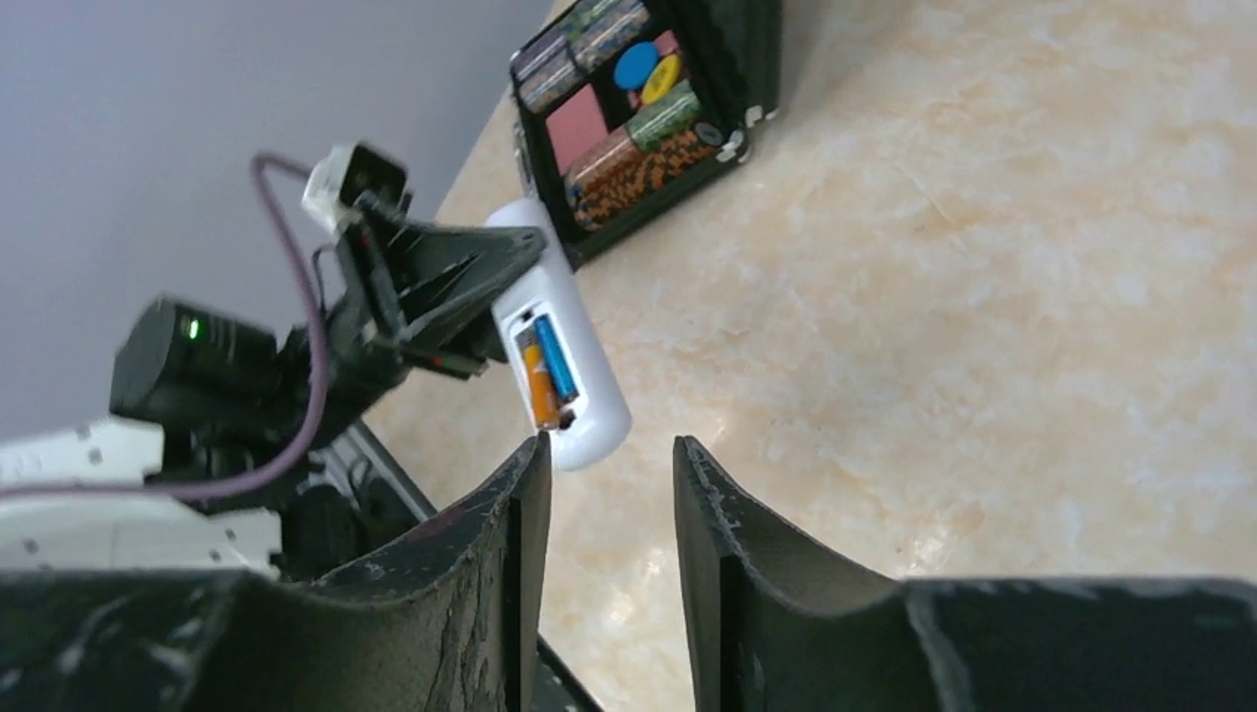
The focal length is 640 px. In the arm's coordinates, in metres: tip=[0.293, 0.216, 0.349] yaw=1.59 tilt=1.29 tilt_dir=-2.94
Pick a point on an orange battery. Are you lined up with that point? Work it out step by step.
Orange battery: pixel (543, 393)
Going straight down, the gripper lands at: (898, 551)
Offset right in the image ≈ -0.093 m
Offset up in the image ≈ 0.054 m
Image right, in the arm's axes = (cos(yaw), sin(yaw)) = (cos(1.59), sin(1.59)) = (-0.019, 1.000)
Image up, in the arm's axes = (-sin(yaw), cos(yaw)) = (-1.000, -0.019)
Move = offset right × image right + offset up × image up = -0.093 × (-0.019, 1.000) + 0.054 × (-1.000, -0.019) = (-0.052, -0.094) m
Target = tip + move = (0.293, 0.216) + (-0.052, -0.094) = (0.241, 0.122) m
Distance to move = √((-0.052)² + (-0.094)²) = 0.107 m
Lined up (within 0.02 m)? 0.107 ≥ 0.02, so no
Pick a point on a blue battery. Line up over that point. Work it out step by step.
Blue battery: pixel (552, 352)
Going straight down, the gripper lands at: (898, 551)
Offset right in the image ≈ -0.090 m
Offset up in the image ≈ 0.073 m
Image right, in the arm's axes = (cos(yaw), sin(yaw)) = (cos(1.59), sin(1.59)) = (-0.019, 1.000)
Image up, in the arm's axes = (-sin(yaw), cos(yaw)) = (-1.000, -0.019)
Move = offset right × image right + offset up × image up = -0.090 × (-0.019, 1.000) + 0.073 × (-1.000, -0.019) = (-0.071, -0.091) m
Target = tip + move = (0.293, 0.216) + (-0.071, -0.091) = (0.222, 0.125) m
Distance to move = √((-0.071)² + (-0.091)²) = 0.115 m
Lined up already (within 0.02 m)? 0.115 ≥ 0.02, so no
